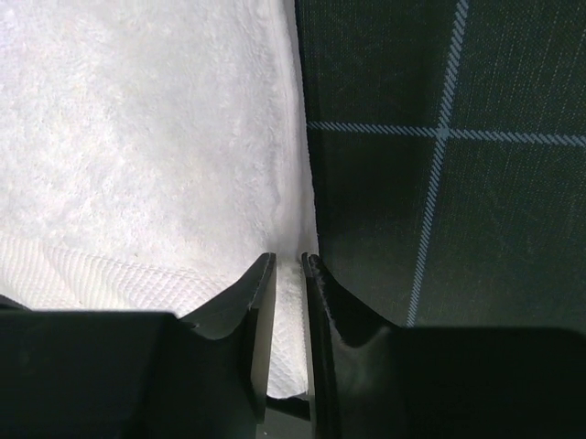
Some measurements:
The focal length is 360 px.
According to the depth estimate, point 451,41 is 10.0 cm from the camera.
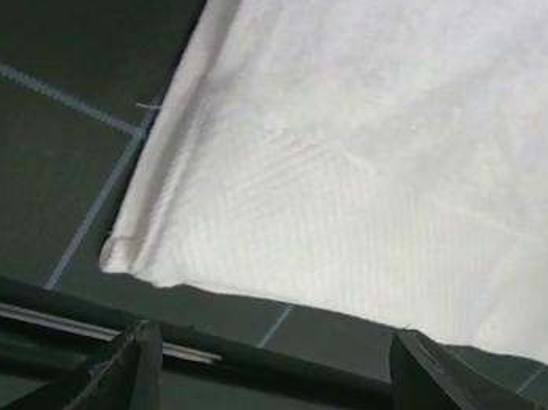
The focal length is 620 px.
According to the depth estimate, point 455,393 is 9.6 cm from the camera.
